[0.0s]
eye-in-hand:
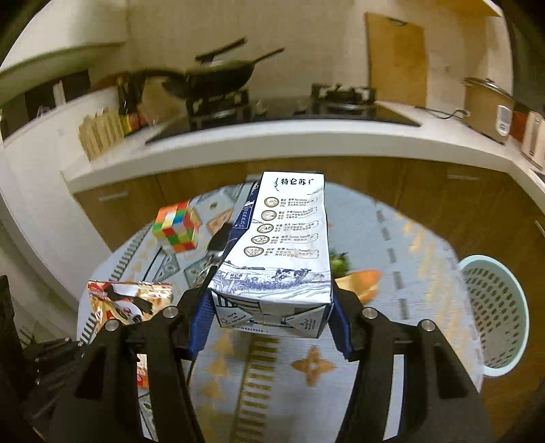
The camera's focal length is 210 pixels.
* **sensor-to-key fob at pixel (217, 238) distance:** 307 mm
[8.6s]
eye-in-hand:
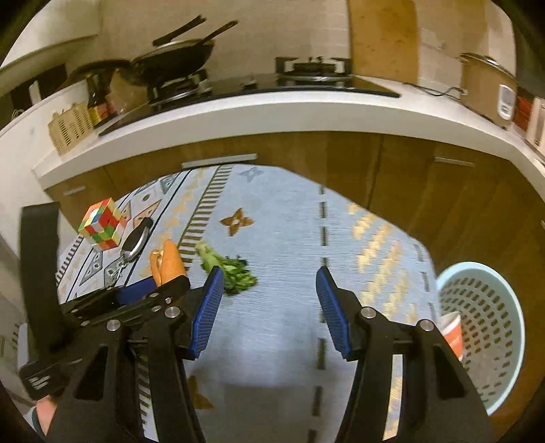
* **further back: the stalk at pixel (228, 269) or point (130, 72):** point (130, 72)
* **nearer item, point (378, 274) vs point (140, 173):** point (378, 274)
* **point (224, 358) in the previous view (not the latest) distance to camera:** 185 mm
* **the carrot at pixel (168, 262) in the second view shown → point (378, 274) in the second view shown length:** 204 mm
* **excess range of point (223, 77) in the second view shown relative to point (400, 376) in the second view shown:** 591 mm
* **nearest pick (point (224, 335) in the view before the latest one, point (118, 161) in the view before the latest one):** point (224, 335) in the view before the latest one
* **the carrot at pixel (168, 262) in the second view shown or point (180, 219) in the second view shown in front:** the carrot at pixel (168, 262) in the second view shown
